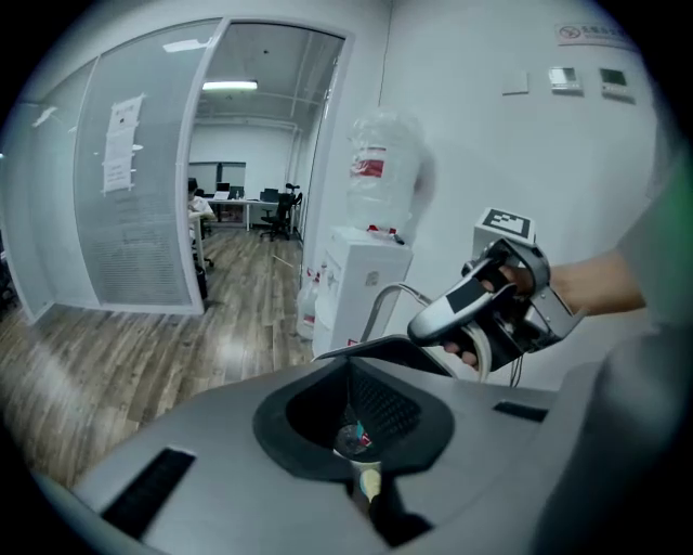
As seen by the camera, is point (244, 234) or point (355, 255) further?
point (244, 234)

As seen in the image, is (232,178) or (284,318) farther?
(232,178)

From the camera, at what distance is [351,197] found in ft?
1.897

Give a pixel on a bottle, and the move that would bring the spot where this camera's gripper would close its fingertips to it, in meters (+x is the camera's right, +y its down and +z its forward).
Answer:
[382,179], offset (0.116, -0.377, 0.379)

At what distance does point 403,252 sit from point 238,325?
4.269 feet

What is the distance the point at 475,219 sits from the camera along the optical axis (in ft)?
1.297

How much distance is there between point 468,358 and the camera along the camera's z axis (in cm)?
12.6

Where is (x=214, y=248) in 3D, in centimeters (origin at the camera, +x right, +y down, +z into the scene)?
(-235.3, -51.0, 248.2)

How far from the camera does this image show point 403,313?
69.3cm

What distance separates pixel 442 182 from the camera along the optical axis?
48.5cm

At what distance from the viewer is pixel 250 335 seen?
1.102 meters

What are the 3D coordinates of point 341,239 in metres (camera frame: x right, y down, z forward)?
(-0.013, -0.136, 0.576)

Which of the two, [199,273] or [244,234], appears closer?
[199,273]

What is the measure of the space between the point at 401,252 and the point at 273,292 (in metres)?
1.491

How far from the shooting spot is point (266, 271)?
6.837 feet

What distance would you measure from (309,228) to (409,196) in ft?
2.633

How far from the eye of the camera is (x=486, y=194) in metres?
0.353

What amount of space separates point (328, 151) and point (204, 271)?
1520 millimetres
